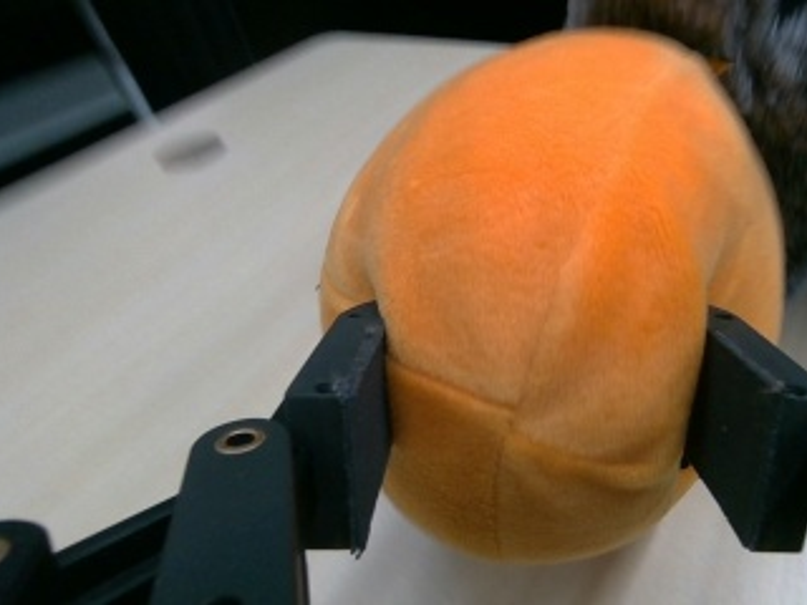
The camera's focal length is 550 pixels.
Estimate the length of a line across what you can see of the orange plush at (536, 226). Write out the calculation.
Real span ≈ 8.5 cm
Edge pixels: (477, 66), (648, 524)
Span in pixels = √((648 - 477)² + (524 - 66)²) = 489 px
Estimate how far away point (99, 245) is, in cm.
33.2
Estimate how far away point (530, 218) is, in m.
0.083
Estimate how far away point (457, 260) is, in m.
0.085
